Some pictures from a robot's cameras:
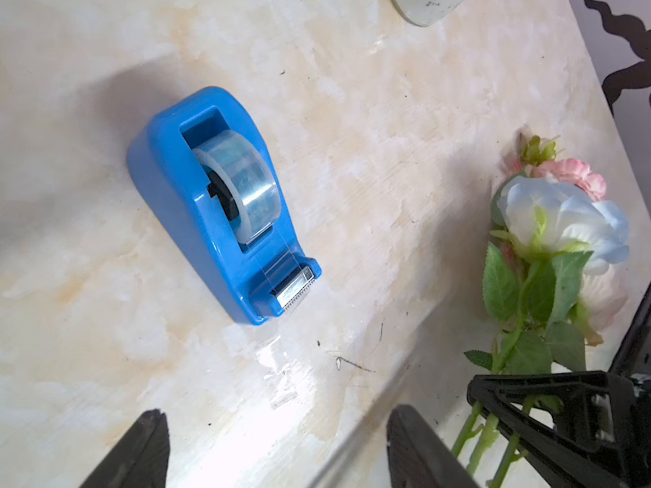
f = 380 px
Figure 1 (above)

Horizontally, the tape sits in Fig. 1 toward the left.
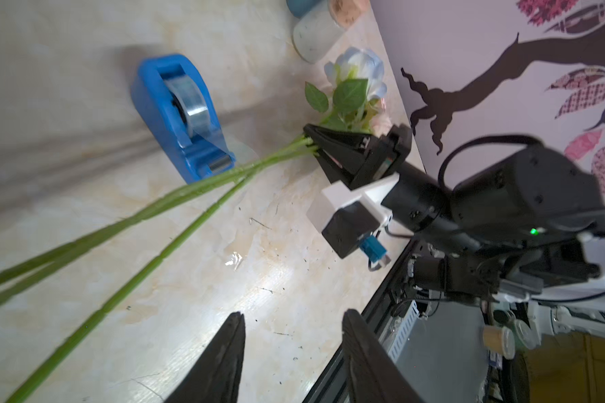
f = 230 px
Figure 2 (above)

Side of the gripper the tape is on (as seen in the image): left
